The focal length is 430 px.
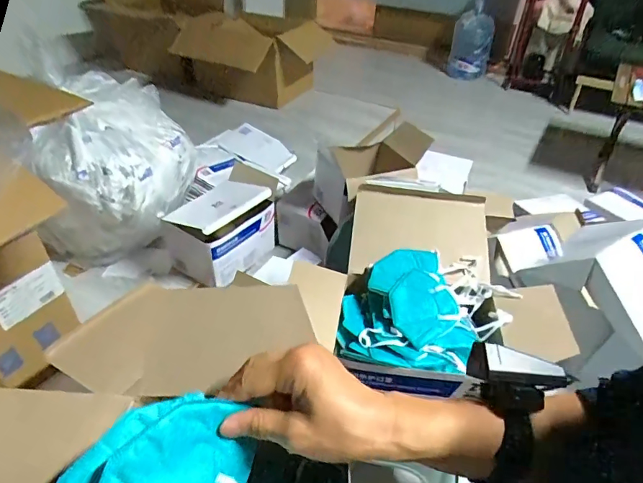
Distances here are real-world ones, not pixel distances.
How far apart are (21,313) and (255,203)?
569mm

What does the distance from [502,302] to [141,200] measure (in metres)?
0.870

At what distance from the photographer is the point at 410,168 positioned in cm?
126.3

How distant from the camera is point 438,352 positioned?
25.37 inches

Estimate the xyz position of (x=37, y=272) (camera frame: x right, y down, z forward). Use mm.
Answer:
(-539, 59, 822)

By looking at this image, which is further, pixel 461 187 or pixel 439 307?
pixel 461 187

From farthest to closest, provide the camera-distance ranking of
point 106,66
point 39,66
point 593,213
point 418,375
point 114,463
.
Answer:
1. point 106,66
2. point 593,213
3. point 39,66
4. point 418,375
5. point 114,463

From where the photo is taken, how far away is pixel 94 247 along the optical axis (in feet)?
3.816

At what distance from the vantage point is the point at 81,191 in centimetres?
103.6

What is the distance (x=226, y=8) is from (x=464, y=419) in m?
2.126

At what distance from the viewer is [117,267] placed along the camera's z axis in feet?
3.855

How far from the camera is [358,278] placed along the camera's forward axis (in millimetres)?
769

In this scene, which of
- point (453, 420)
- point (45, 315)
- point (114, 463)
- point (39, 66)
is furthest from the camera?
point (39, 66)

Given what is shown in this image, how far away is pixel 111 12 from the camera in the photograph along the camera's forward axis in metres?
2.148

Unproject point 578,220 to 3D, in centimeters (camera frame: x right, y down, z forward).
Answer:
(79.7, -6.6, 134.6)

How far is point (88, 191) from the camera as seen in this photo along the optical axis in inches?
40.89

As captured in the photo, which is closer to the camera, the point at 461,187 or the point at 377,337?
the point at 377,337

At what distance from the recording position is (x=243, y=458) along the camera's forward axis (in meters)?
0.331

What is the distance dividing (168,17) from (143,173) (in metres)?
1.341

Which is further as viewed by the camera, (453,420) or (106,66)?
(106,66)

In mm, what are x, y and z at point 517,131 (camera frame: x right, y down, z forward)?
(1007, -564, 2231)

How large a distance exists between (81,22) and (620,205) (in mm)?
2541

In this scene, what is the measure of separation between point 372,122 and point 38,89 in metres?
1.387
